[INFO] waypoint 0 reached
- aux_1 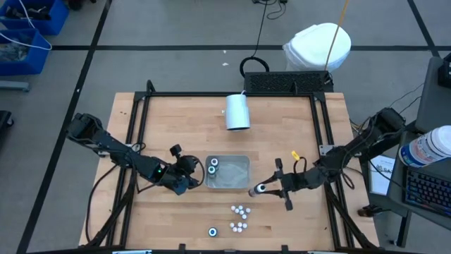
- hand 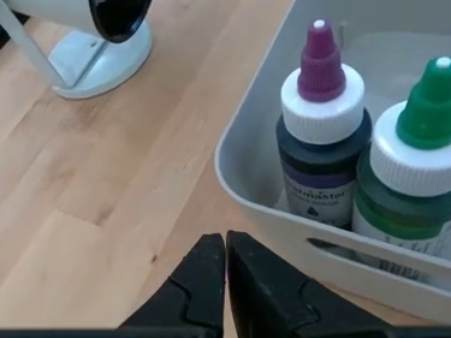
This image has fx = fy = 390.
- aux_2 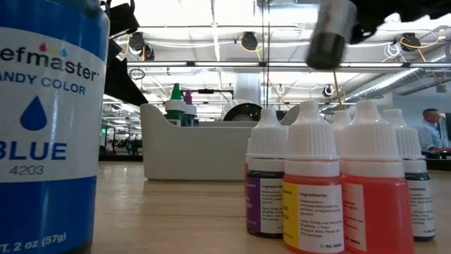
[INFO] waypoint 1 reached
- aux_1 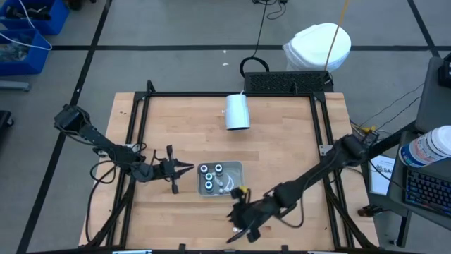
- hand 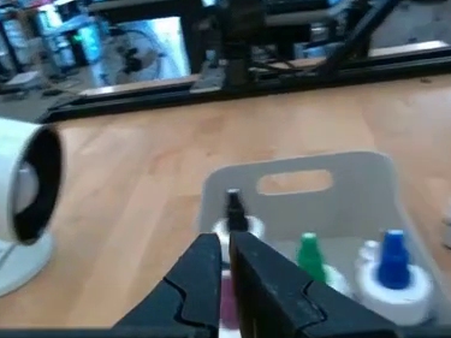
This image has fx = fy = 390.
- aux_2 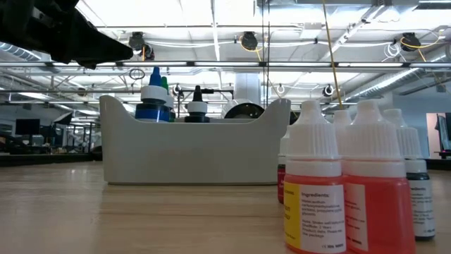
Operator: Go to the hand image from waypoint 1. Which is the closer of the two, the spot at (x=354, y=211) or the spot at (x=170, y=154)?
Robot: The spot at (x=354, y=211)
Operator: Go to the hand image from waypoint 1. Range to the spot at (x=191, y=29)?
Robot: 108.2 centimetres
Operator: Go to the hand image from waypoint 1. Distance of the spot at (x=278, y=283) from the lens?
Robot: 7.5 centimetres
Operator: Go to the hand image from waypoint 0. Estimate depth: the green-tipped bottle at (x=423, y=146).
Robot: 11.4 centimetres
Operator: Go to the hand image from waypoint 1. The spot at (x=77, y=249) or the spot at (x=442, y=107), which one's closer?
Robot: The spot at (x=77, y=249)
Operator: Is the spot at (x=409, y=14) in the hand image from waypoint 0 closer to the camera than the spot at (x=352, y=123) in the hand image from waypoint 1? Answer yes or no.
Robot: Yes
